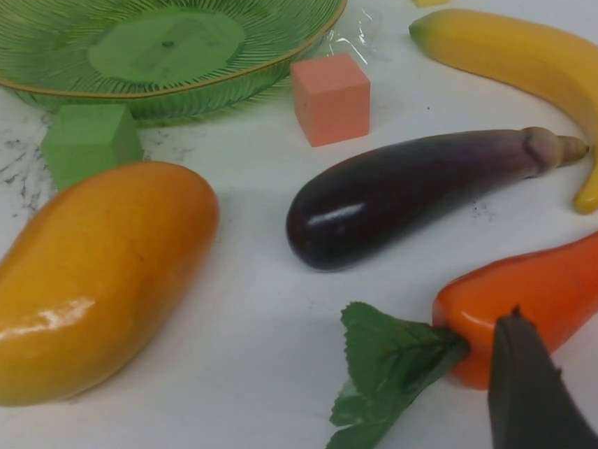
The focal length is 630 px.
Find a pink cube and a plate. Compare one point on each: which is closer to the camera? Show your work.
Pink cube: pixel (330, 82), depth ≈ 33.5 cm
Plate: pixel (163, 28), depth ≈ 46.1 cm
Comparison: 33.5 < 46.1
Closer to the camera: pink cube
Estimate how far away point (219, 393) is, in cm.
24.7
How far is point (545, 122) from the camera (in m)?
0.365
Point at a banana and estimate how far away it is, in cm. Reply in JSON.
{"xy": [501, 47], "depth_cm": 37.6}
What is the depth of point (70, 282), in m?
0.221
